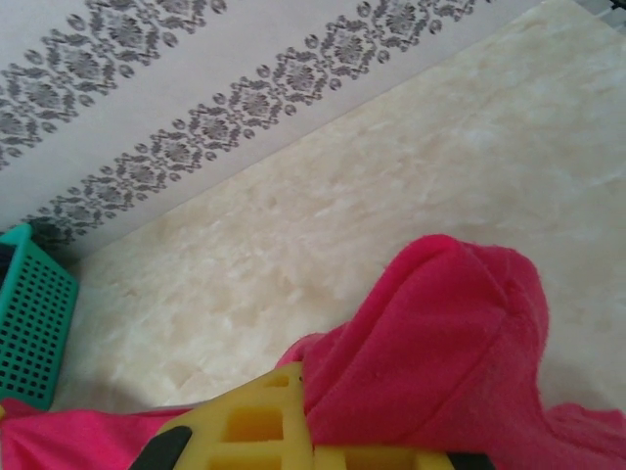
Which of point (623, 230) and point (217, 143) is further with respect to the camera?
point (217, 143)

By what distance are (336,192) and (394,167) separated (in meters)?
0.07

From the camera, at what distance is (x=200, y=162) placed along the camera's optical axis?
1.620 feet

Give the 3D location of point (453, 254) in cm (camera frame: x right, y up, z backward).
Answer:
(2.5, -0.3, -6.7)

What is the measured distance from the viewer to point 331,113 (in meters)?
0.47

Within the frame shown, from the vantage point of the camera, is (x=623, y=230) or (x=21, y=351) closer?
(x=623, y=230)

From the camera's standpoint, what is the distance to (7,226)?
1.735 feet

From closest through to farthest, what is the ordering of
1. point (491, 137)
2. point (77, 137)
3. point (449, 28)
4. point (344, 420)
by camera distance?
point (344, 420)
point (491, 137)
point (449, 28)
point (77, 137)

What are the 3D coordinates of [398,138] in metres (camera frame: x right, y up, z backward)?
(0.090, 0.106, -0.406)

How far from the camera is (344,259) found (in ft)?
1.19

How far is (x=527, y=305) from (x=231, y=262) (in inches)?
15.31

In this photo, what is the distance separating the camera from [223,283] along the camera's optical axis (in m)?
0.42

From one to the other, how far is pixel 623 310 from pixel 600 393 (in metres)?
0.06

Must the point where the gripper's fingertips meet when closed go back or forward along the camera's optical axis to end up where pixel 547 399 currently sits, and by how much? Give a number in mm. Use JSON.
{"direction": "forward", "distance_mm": 143}

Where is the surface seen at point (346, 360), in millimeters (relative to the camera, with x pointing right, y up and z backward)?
(6, -21, -67)

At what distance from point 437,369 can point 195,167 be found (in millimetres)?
484

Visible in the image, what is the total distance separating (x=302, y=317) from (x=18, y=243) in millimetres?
398

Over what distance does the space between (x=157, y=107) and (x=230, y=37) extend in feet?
0.38

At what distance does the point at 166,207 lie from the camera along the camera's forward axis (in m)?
0.54

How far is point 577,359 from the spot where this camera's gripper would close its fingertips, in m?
0.22

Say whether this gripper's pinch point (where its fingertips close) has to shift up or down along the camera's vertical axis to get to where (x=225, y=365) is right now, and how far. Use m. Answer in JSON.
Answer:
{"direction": "down", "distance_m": 0.085}

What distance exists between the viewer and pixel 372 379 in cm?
6.3

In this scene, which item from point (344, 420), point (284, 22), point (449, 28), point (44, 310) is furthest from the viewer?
point (44, 310)

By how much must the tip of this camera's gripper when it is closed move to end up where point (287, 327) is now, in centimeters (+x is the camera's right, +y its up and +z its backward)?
(-2.5, -4.6, -26.2)

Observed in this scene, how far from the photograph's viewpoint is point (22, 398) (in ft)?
1.40

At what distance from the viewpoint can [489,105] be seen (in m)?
0.37

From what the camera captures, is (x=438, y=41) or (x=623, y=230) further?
(x=438, y=41)
